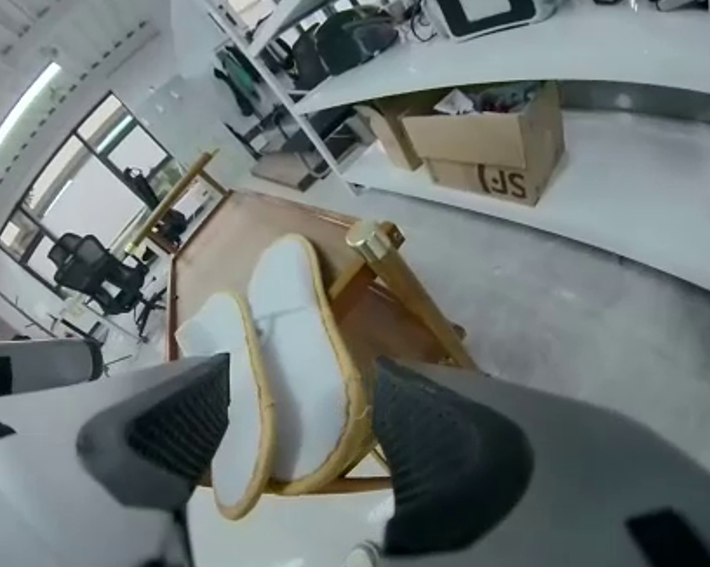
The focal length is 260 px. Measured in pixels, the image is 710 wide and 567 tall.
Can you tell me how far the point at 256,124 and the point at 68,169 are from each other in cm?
321.7

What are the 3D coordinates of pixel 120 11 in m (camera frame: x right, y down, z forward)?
(-2.594, -3.118, 1.248)

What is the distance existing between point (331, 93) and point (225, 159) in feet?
10.33

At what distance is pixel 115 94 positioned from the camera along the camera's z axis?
7.064 feet

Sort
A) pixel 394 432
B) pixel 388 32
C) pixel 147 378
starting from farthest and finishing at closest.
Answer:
1. pixel 388 32
2. pixel 394 432
3. pixel 147 378

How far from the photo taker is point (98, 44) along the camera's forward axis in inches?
56.21

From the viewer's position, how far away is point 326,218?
0.29 m

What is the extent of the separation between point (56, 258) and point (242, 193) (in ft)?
6.67

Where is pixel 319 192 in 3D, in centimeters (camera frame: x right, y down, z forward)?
(-25.5, -68.1, 188.0)

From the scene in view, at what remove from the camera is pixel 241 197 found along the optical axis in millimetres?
584

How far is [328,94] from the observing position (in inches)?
36.78

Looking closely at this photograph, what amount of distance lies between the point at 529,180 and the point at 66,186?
5299 millimetres

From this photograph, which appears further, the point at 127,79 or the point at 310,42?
the point at 127,79

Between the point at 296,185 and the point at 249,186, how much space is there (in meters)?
1.40

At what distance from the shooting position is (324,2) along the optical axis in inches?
33.36

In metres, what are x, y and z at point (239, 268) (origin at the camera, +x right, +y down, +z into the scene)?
(-0.171, -0.018, 0.367)

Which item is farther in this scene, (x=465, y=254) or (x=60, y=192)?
(x=60, y=192)

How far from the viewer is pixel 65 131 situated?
1.94 m

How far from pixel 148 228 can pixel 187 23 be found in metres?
4.39

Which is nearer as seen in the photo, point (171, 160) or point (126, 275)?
point (126, 275)

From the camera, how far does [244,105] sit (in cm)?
316.4

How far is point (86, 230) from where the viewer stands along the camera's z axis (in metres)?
2.83

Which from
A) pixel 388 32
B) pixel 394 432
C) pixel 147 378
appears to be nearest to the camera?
pixel 147 378
